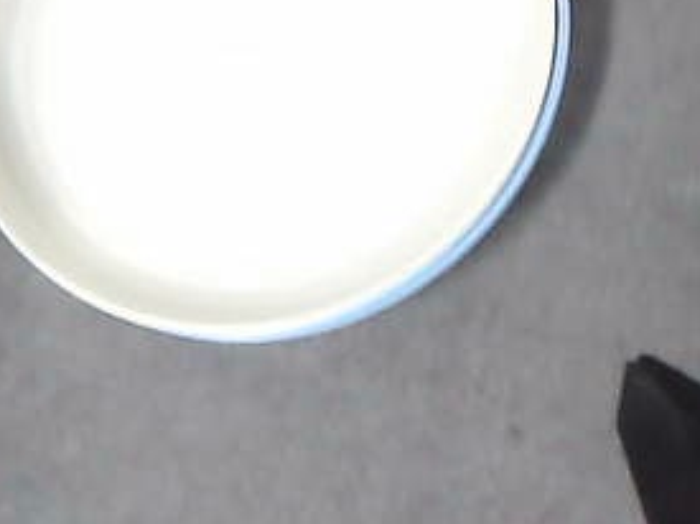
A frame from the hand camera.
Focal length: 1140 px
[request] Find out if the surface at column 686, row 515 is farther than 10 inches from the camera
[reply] no
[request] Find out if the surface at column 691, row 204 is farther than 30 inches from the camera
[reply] no
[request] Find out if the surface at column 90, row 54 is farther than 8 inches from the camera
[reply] yes
